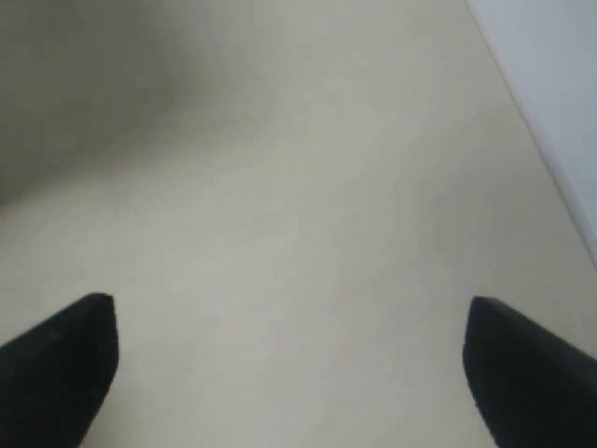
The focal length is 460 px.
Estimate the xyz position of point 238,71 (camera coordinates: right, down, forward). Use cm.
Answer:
(-4.6, -10.6, 36.6)

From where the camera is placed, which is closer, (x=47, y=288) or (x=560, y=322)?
(x=47, y=288)

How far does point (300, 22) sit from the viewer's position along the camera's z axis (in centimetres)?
39.8

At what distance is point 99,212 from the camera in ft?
1.00

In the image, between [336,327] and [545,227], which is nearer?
[336,327]

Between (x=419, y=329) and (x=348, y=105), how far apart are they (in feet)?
0.64

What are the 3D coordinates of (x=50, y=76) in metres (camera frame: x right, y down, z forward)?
(-0.168, -0.088, 0.317)

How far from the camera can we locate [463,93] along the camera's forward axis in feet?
1.45

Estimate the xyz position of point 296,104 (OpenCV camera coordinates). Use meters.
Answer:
(0.000, -0.083, 0.377)

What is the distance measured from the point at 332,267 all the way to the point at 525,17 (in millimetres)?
329

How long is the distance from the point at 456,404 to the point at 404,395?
4.6cm

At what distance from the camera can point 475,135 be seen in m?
0.43

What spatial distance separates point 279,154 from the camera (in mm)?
361

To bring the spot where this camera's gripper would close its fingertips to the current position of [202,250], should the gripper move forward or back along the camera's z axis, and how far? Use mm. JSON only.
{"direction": "forward", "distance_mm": 203}

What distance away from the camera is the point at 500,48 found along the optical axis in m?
0.47

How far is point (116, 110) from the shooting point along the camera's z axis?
12.85 inches

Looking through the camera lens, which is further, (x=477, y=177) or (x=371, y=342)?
(x=477, y=177)

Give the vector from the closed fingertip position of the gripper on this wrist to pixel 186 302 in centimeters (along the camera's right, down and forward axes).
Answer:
(-7.4, 3.4, 19.0)

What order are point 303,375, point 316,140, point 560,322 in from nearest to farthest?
point 303,375 < point 316,140 < point 560,322

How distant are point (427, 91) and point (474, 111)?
0.05 meters

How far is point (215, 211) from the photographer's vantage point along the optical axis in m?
0.33

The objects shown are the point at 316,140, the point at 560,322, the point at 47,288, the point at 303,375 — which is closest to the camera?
the point at 47,288

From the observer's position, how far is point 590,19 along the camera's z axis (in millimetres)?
408

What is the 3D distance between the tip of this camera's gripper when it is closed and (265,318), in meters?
0.21

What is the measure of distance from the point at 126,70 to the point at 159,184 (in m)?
0.09

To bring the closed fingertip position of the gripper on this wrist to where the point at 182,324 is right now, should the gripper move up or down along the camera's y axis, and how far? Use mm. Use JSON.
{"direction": "down", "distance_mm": 48}

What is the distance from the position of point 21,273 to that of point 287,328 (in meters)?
0.17
